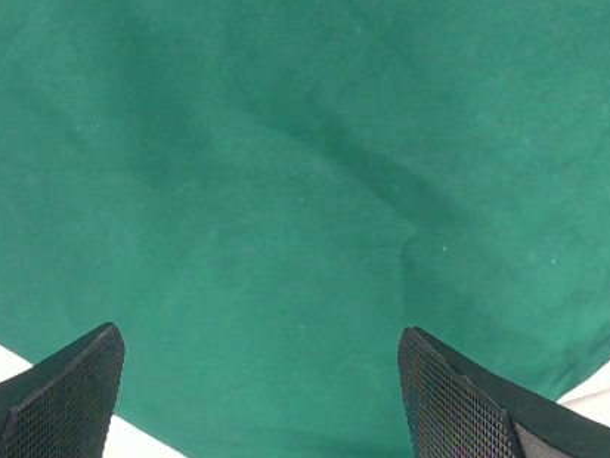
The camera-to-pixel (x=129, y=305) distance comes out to 25.8 centimetres.
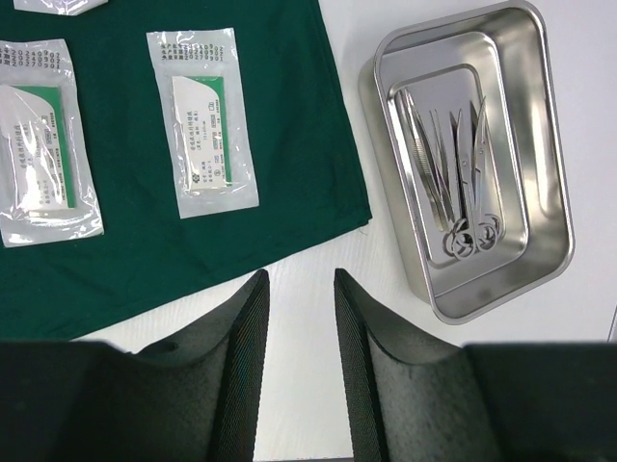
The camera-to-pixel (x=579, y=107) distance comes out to 37.3 centimetres.
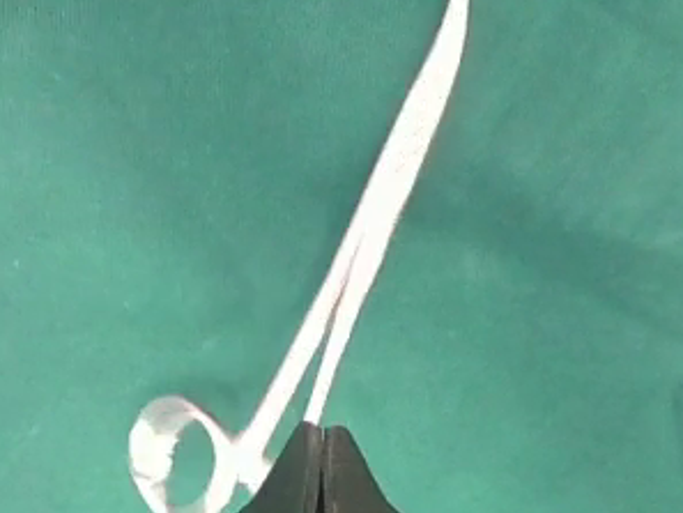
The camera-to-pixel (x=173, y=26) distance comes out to 15.4 centimetres.
